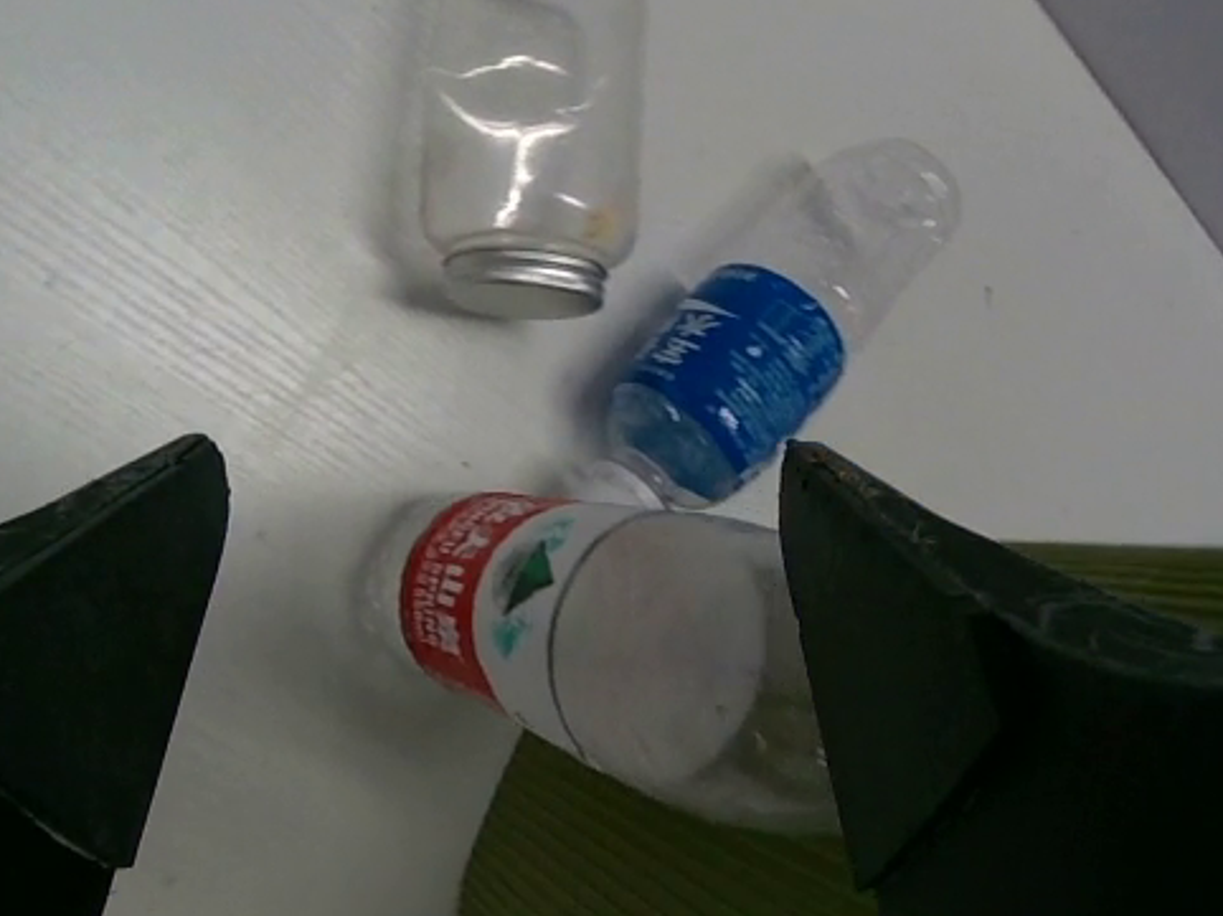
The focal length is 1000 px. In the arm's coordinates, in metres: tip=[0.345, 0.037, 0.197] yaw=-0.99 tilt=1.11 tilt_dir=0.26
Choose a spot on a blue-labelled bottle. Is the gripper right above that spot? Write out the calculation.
Blue-labelled bottle: at (744, 361)
Where the gripper would land: (196, 469)
Error right in the image ≈ 0.167 m
Error up in the image ≈ 0.038 m
Image right, in the arm's axes = (cos(yaw), sin(yaw)) = (cos(-0.99), sin(-0.99)) = (0.549, -0.836)
Image up, in the arm's axes = (-sin(yaw), cos(yaw)) = (0.836, 0.549)
Move = error right × image right + error up × image up = 0.167 × (0.549, -0.836) + 0.038 × (0.836, 0.549) = (0.123, -0.119) m
Goal = tip + move = (0.345, 0.037) + (0.123, -0.119) = (0.468, -0.082) m
Length of the move = √(0.123² + (-0.119)²) = 0.171 m
Lined up (within 0.02 m)? 0.171 ≥ 0.02, so no
